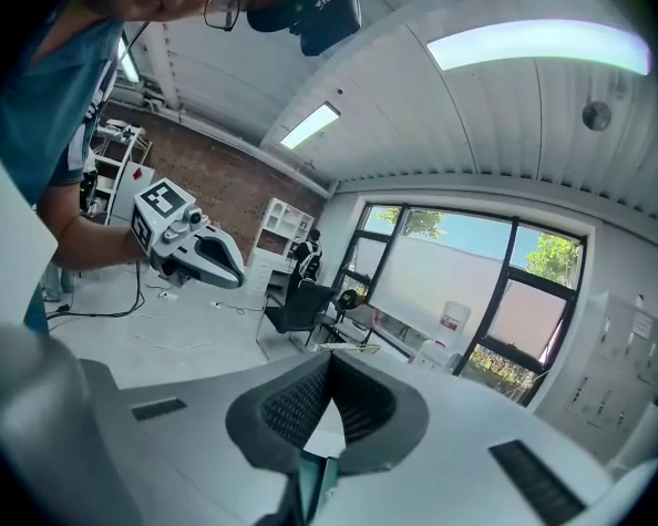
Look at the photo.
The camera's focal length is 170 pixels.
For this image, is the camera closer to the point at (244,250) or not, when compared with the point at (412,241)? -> Nope
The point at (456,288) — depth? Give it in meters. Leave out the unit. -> 2.19
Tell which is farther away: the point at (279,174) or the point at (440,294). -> point at (279,174)
